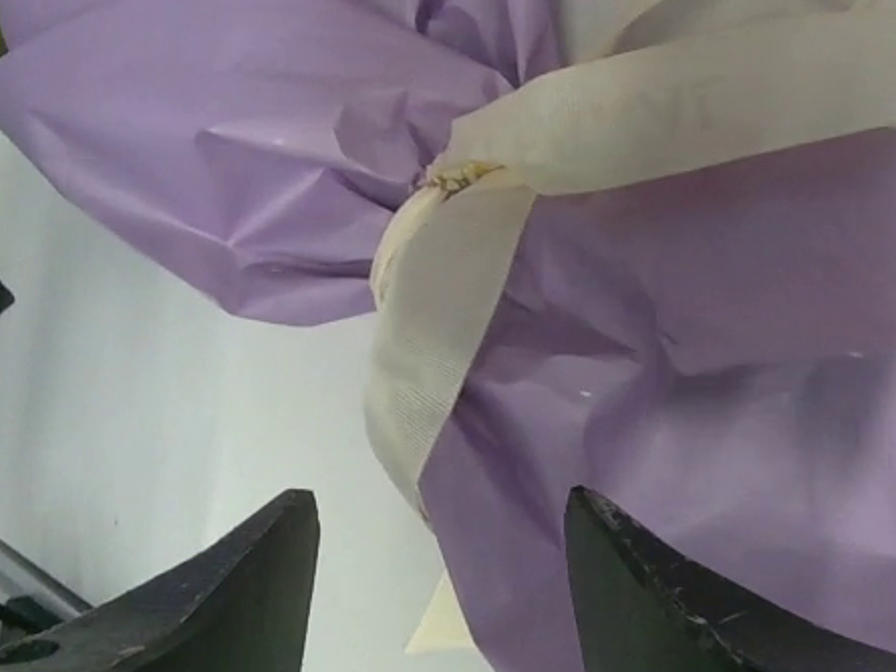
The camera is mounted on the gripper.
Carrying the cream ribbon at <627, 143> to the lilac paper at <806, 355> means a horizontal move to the right in the frame.
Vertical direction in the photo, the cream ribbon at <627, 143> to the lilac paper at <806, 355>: down.
